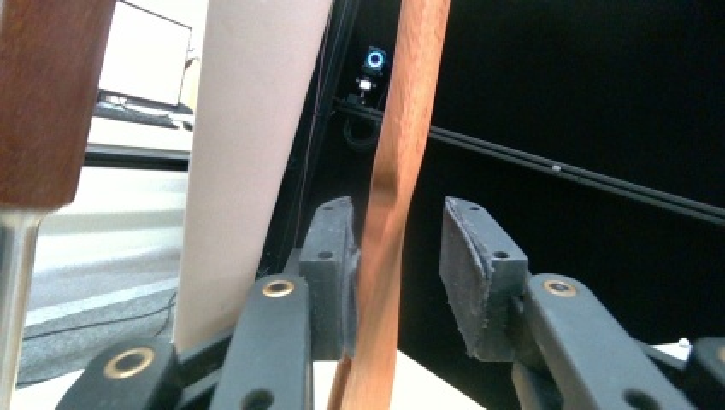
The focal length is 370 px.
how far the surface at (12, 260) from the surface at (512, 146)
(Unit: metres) 1.190 m.
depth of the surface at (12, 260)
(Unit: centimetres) 8.3 cm.
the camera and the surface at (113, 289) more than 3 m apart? No.
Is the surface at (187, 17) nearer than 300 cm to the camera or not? Yes.
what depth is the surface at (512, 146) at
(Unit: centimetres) 112.9 cm.
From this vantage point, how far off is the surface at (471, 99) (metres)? 1.186 m.
